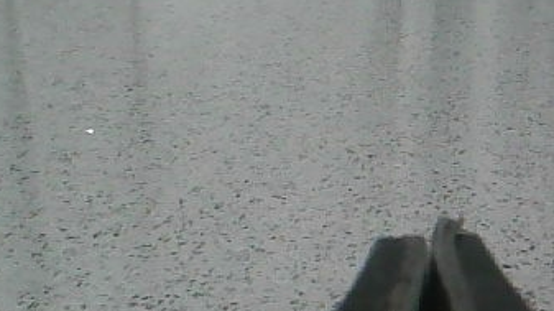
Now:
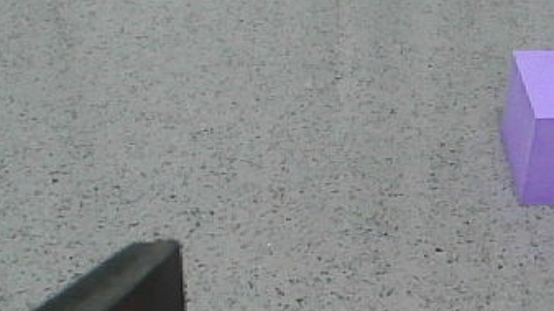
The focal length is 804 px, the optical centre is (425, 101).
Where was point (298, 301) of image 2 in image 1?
[369, 156]
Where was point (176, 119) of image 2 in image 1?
[246, 57]
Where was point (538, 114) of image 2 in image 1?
out of view
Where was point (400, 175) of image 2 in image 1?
[467, 87]
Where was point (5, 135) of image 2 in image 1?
[84, 65]
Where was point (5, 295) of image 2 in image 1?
[77, 151]
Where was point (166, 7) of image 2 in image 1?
[238, 1]
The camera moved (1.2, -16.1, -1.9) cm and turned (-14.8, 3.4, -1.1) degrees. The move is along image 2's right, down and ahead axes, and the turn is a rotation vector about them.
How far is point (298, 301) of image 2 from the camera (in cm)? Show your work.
In image 1: (369, 156)
Lens distortion: small
With the camera's turn undone = (369, 156) rotated by (14.8, -3.4, 1.1) degrees = (320, -56)
Parallax in y = -56 - 301 = -357 px
Pixels from centre = -56 - 101 = -157 px
Depth = (focal length * move down - pixels from centre * move ahead) / parallax = (804 * (-16.1) - (-157) * (-1.9)) / (-357) = (-12944.4 - 298.3) / (-357) = -13242.7 / (-357) = 37.1 cm
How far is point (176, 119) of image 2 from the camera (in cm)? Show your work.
In image 1: (246, 57)
Lens distortion: small
With the camera's turn undone = (246, 57) rotated by (14.8, -3.4, 1.1) degrees = (188, -166)
Parallax in y = -166 - 119 = -285 px
Pixels from centre = -166 - 101 = -267 px
Depth = (focal length * move down - pixels from centre * move ahead) / parallax = (804 * (-16.1) - (-267) * (-1.9)) / (-285) = (-12944.4 - 507.3) / (-285) = -13451.7 / (-285) = 47.2 cm
